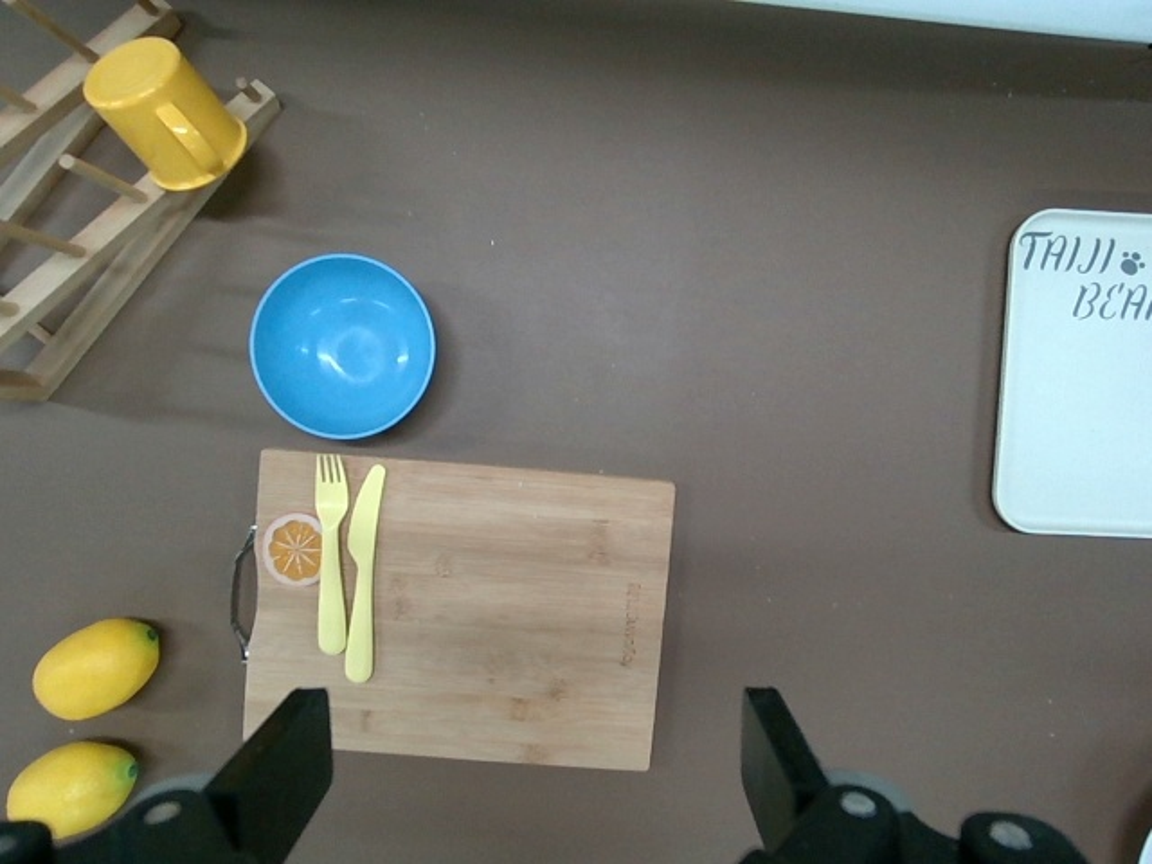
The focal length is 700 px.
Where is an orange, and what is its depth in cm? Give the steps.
Pixel: (294, 535)
Edges: (292, 513), (292, 584)
Apparent size = 584 - 513 = 71 px
True size ~ 5.6 cm
Depth = focal length * true size / apparent size = 700 * 5.6 / 71 = 55.2 cm
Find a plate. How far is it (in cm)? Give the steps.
Pixel: (342, 341)
Edges: (342, 254), (342, 438)
Apparent size = 438 - 254 = 184 px
True size ~ 13.6 cm
Depth = focal length * true size / apparent size = 700 * 13.6 / 184 = 51.7 cm
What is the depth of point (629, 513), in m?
0.557
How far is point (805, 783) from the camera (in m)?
0.114
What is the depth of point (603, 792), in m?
0.578
